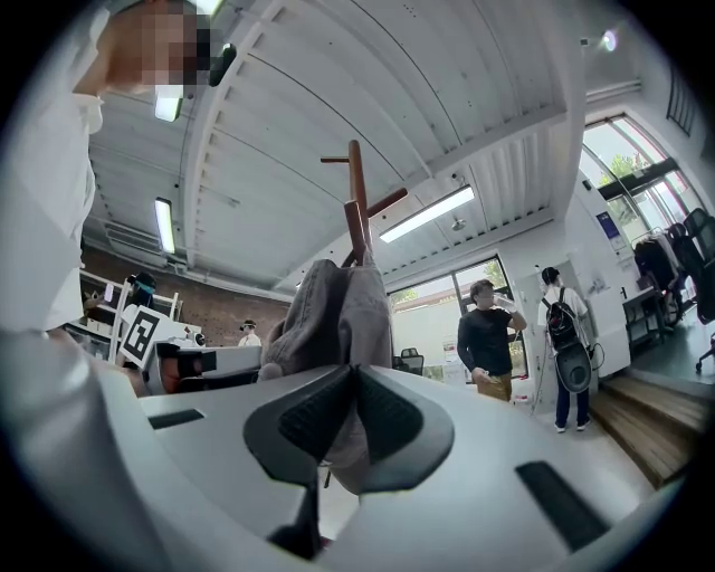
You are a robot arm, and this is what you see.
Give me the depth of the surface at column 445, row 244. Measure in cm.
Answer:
293.7 centimetres
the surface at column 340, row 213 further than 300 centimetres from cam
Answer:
no
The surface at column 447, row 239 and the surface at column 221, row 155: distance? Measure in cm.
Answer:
346.4 centimetres
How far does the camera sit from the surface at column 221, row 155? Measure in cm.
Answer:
118.9 centimetres
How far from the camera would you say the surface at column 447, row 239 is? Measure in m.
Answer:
2.812 metres
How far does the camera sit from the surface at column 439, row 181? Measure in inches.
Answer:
67.5 inches
